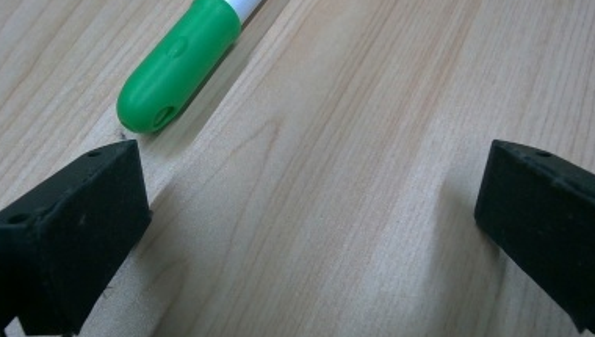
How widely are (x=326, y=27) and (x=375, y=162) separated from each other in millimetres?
53

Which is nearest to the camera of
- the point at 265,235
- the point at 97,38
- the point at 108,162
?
the point at 108,162

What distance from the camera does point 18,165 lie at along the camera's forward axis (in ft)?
0.321

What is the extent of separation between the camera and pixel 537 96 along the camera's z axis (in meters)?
0.113

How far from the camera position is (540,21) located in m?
0.126

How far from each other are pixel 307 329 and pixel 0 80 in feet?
0.408

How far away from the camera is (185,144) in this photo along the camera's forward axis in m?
0.102

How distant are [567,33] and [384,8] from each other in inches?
2.60

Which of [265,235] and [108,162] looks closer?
[108,162]

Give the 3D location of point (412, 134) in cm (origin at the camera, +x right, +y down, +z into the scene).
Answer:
(3.6, -1.1, 10.7)

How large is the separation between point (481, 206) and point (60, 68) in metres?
0.137

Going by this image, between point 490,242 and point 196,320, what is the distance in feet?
0.267

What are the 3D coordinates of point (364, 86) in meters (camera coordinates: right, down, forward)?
(0.022, -0.027, 0.112)

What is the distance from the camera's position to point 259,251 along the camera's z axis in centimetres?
9.2

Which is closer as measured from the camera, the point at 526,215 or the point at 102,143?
the point at 526,215

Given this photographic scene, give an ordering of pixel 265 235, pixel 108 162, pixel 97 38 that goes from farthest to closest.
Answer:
pixel 97 38 → pixel 265 235 → pixel 108 162

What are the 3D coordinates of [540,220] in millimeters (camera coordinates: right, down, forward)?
(46, 10, 66)

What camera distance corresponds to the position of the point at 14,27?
116 millimetres

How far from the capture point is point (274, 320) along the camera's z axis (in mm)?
86

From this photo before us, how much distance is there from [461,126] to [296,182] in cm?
5.5

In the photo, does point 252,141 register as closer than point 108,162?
No

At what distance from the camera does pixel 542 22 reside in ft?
0.412

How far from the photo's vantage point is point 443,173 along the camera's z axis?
0.102 m
